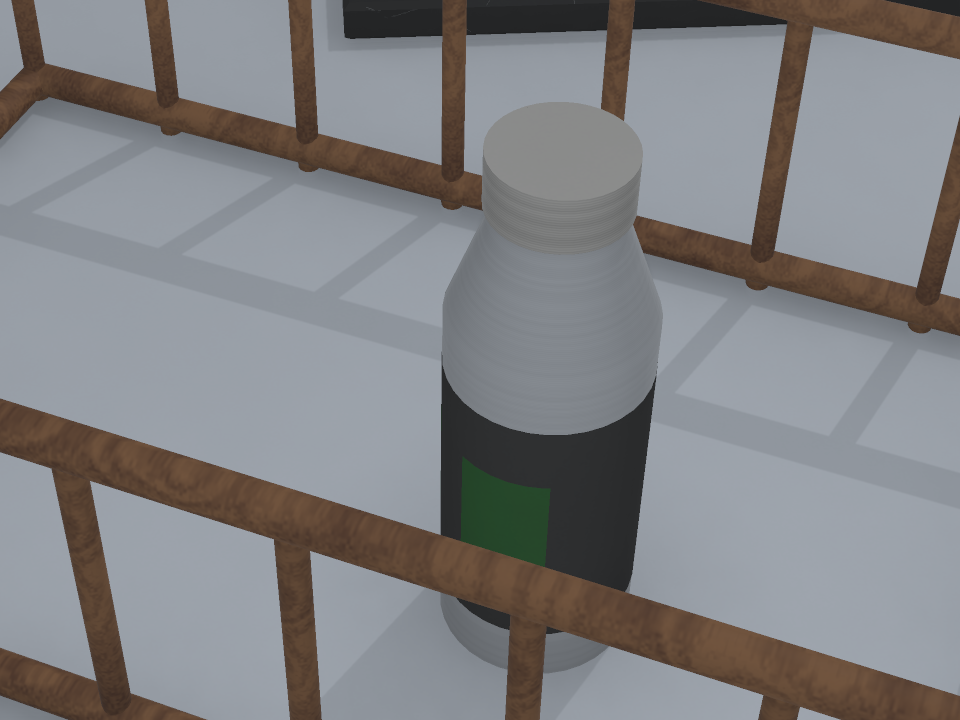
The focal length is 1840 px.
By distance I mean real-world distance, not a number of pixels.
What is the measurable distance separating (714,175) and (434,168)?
0.086m

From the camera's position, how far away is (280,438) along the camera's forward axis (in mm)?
474

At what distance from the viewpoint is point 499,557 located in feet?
1.056

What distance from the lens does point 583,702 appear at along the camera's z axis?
1.370 ft

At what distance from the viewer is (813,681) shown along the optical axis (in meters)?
0.305

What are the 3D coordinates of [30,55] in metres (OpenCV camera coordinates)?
(-0.137, -0.093, 0.563)

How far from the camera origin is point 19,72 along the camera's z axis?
0.567m

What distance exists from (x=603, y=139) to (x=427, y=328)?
0.165m

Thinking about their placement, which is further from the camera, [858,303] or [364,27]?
[364,27]

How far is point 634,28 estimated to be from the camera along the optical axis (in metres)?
0.607

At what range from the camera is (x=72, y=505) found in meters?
0.352

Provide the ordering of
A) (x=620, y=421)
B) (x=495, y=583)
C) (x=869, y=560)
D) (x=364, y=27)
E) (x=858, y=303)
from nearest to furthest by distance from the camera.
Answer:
(x=495, y=583) < (x=620, y=421) < (x=869, y=560) < (x=858, y=303) < (x=364, y=27)

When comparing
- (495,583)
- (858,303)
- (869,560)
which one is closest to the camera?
(495,583)

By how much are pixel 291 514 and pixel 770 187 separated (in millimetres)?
212

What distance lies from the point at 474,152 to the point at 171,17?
122 millimetres

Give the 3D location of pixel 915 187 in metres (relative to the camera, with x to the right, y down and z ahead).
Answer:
(0.131, -0.052, 0.553)

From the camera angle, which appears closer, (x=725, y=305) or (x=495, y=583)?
(x=495, y=583)

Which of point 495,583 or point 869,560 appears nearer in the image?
point 495,583

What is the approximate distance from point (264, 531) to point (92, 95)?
0.269m

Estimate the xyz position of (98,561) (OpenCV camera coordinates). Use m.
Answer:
(-0.076, 0.040, 0.366)

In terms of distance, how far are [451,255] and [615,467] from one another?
15.9 centimetres

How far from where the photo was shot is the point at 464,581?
0.320 metres

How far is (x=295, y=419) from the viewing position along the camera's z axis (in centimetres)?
47.9
